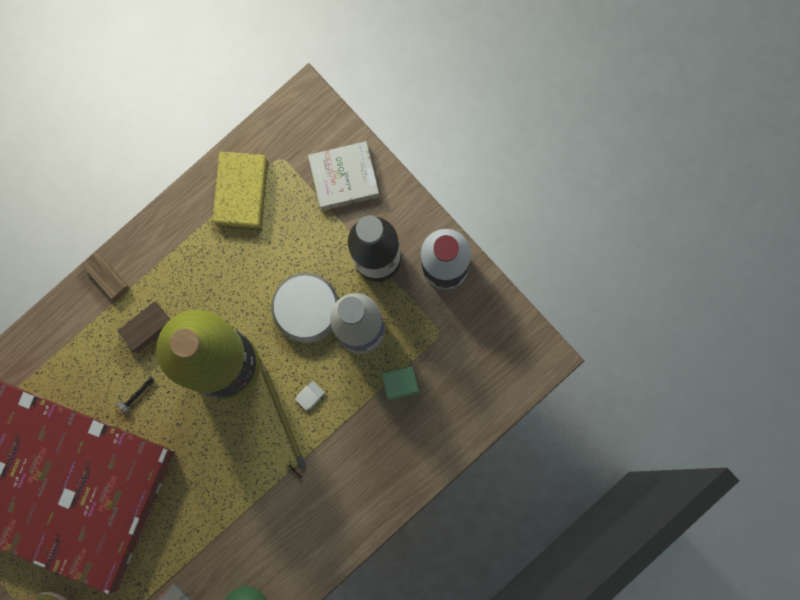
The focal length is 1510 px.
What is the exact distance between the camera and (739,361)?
255.2cm

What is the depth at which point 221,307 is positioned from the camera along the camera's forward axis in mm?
1916

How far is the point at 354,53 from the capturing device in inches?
103.60

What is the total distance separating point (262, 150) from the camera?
194.0 cm

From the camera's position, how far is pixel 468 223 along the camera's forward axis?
259.1 centimetres

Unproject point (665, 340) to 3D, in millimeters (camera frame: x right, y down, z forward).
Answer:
(450, 69, 2559)

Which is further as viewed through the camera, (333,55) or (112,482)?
(333,55)

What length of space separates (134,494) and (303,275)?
338 millimetres

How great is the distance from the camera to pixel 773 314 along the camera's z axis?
2560 millimetres

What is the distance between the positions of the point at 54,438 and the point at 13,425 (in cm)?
5.3

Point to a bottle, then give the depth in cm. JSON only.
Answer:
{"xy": [374, 248], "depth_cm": 173.4}

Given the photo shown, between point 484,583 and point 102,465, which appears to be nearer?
point 102,465

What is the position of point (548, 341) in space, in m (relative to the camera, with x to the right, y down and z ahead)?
(0.187, 0.052, 1.902)

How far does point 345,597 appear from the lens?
2.521 m

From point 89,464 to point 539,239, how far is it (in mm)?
1013

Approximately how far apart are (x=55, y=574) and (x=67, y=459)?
0.505 ft

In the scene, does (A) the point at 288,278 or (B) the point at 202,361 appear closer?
(B) the point at 202,361

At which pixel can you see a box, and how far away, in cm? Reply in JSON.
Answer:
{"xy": [343, 176], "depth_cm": 190.5}

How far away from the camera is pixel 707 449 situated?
253.6cm
